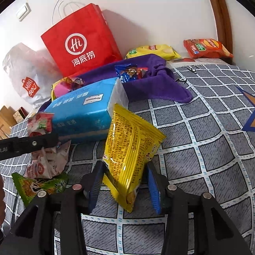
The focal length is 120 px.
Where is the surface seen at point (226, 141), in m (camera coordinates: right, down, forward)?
(0.115, 0.015, 0.104)

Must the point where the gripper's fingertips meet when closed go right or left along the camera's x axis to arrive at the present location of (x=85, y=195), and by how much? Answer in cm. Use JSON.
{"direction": "left", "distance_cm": 2.6}

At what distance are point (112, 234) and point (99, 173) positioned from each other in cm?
6.2

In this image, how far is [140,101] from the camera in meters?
0.211

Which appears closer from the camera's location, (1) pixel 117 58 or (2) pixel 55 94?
(2) pixel 55 94

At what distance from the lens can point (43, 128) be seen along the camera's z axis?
0.139 meters

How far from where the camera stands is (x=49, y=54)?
1.305ft

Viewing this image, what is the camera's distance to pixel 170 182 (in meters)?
0.103

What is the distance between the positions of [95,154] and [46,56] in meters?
0.528

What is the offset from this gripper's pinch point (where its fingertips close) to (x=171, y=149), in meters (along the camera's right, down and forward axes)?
(0.051, -0.018, 0.001)

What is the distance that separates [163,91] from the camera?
188mm

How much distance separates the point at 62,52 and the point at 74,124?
36.9 centimetres

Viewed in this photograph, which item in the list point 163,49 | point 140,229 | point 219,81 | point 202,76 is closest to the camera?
point 140,229

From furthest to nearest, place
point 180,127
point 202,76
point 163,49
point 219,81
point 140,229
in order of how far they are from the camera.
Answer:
point 163,49 > point 202,76 > point 219,81 > point 180,127 > point 140,229

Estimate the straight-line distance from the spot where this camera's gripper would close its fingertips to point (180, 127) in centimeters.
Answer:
8.4

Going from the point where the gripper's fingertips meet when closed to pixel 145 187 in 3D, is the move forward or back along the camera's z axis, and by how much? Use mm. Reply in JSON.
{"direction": "back", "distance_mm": 21}

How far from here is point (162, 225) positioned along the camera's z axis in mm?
73

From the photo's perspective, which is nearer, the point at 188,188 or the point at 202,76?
the point at 188,188

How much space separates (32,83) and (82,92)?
414mm

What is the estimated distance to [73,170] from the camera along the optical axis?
0.487 feet

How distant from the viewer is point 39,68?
343 millimetres

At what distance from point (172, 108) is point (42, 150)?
19.2 centimetres

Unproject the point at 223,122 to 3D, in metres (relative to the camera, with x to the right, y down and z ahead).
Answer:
(0.128, -0.009, 0.123)

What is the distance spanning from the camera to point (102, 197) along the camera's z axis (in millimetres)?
109

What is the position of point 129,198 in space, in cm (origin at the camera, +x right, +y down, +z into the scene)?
(0.2, 6.0, 9.0)

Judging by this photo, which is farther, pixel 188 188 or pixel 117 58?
pixel 117 58

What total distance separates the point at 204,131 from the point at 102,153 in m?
0.134
